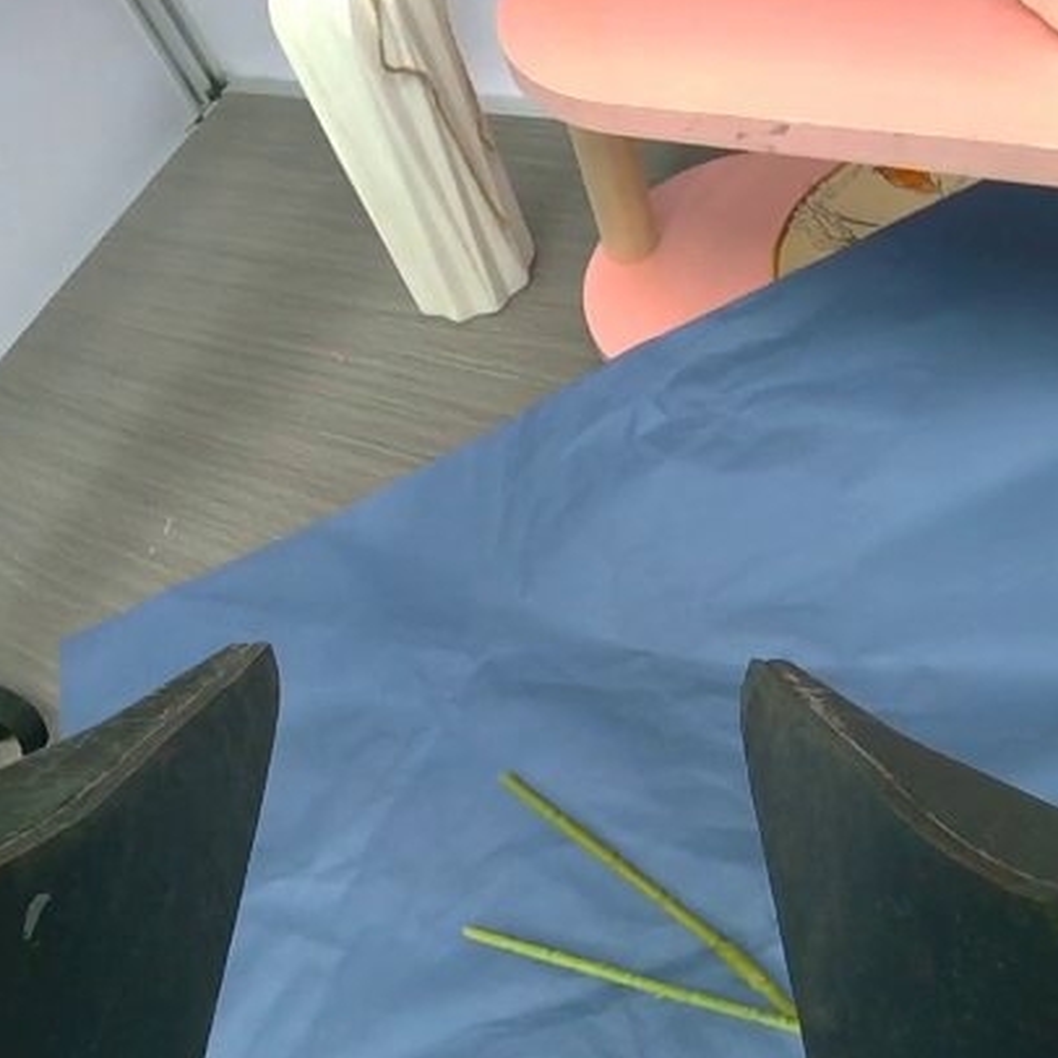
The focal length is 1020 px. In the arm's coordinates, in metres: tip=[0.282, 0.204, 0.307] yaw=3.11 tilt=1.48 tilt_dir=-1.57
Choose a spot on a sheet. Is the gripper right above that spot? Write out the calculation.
Sheet: at (962, 470)
Spot straight below the gripper: (744, 1029)
Offset right in the picture ~ 0.118 m
Offset up in the picture ~ 0.197 m
Picture right, in the arm's axes = (cos(yaw), sin(yaw)) = (cos(3.11), sin(3.11)) = (-1.000, 0.032)
Picture up, in the arm's axes = (-sin(yaw), cos(yaw)) = (-0.032, -1.000)
Move = offset right * picture right + offset up * picture up = 0.118 * (-1.000, 0.032) + 0.197 * (-0.032, -1.000) = (-0.124, -0.193) m
Target = tip + move = (0.282, 0.204) + (-0.124, -0.193) = (0.158, 0.011) m
Distance to move = sqrt((-0.124)**2 + (-0.193)**2) = 0.229 m
Lined up (within 0.02 m)? 0.229 >= 0.02, so no
